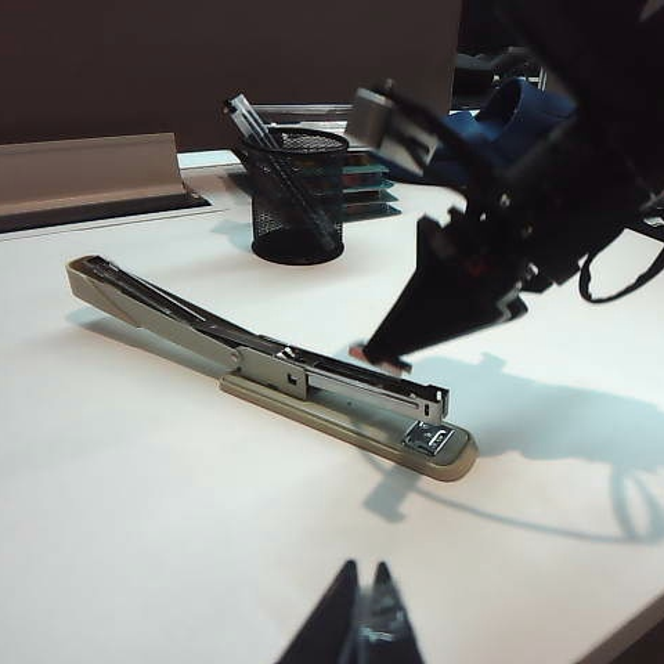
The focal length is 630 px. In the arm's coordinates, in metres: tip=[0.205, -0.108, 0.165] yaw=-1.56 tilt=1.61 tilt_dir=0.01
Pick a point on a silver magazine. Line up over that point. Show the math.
Silver magazine: pixel (365, 383)
Where the gripper would land: below the picture
Error right in the picture ≈ -0.024 m
Error up in the picture ≈ 0.228 m
Picture right, in the arm's axes = (cos(yaw), sin(yaw)) = (cos(-1.56), sin(-1.56)) = (0.011, -1.000)
Picture up, in the arm's axes = (-sin(yaw), cos(yaw)) = (1.000, 0.011)
Move = error right × picture right + error up × picture up = -0.024 × (0.011, -1.000) + 0.228 × (1.000, 0.011) = (0.228, 0.027) m
Goal = tip + move = (0.205, -0.108) + (0.228, 0.027) = (0.433, -0.081) m
Distance to move = √(0.228² + 0.027²) = 0.230 m
Lined up already (within 0.02 m)? 0.230 ≥ 0.02, so no
